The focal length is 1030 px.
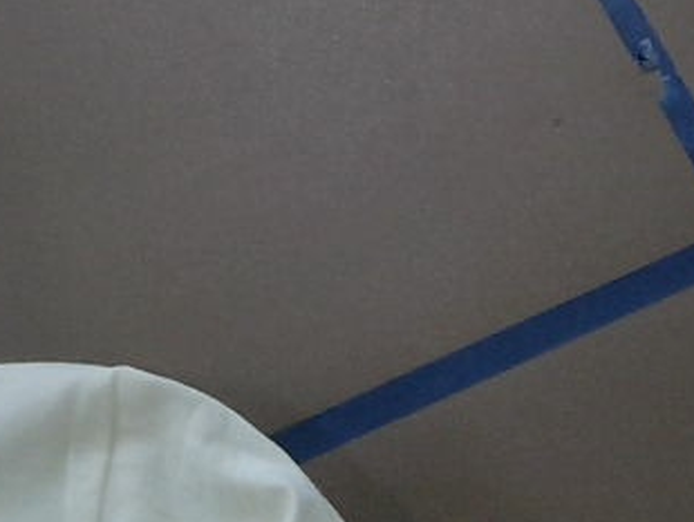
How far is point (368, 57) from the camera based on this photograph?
11.92 inches

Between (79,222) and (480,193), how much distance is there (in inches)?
4.50

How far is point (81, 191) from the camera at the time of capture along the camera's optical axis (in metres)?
0.30

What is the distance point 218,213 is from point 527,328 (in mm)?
91

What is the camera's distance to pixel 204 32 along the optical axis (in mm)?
306

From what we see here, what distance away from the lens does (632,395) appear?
279 millimetres

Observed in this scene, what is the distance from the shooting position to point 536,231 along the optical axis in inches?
11.40

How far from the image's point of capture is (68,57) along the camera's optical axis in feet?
1.00

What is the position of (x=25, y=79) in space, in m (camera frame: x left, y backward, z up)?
(0.096, -0.304, 0.054)

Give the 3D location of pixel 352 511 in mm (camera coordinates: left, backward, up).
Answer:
(-1, -275, -64)

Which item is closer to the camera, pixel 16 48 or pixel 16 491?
pixel 16 491

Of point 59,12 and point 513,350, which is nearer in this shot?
point 513,350

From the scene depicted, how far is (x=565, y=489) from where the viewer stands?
0.900ft

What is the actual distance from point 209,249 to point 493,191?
82 mm

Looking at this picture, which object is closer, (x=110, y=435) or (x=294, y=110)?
(x=110, y=435)

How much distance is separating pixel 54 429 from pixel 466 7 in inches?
6.59

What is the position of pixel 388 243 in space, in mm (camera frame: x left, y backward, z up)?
(-12, -290, 5)

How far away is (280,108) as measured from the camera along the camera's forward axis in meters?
0.30

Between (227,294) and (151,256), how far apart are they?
0.080 ft

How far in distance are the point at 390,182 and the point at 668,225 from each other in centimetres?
7.8

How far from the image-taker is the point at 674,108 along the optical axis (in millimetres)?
296
